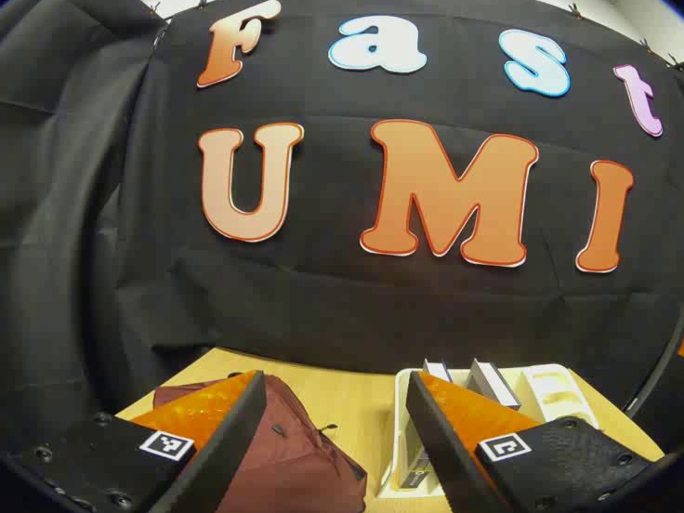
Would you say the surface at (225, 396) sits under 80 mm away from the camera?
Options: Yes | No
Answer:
No
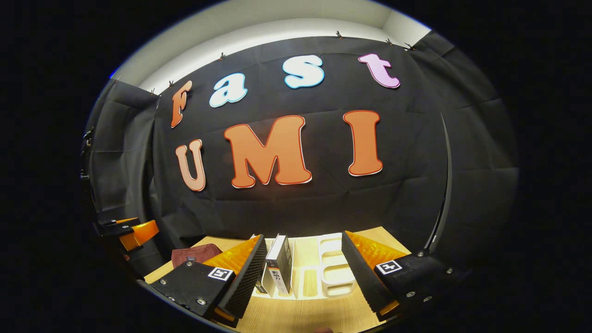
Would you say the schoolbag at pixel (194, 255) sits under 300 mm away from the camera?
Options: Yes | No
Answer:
No
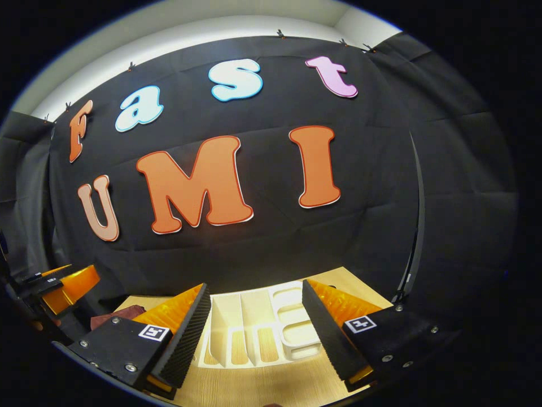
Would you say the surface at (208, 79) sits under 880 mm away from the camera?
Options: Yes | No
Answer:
Yes
